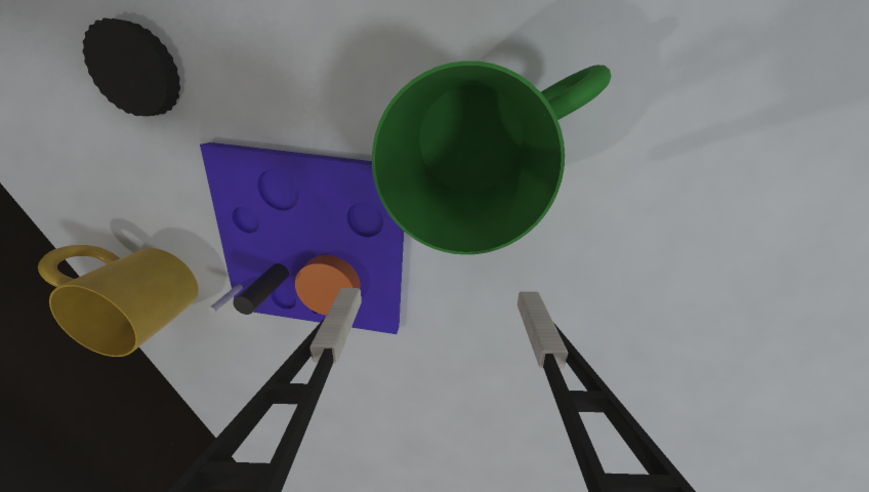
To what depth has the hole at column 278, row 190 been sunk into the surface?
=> 5 mm
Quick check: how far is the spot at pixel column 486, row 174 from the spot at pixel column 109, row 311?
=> 354 mm
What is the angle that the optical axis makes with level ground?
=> 63°
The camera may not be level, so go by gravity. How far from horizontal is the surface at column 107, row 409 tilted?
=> 90°
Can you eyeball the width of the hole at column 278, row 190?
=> 33 mm
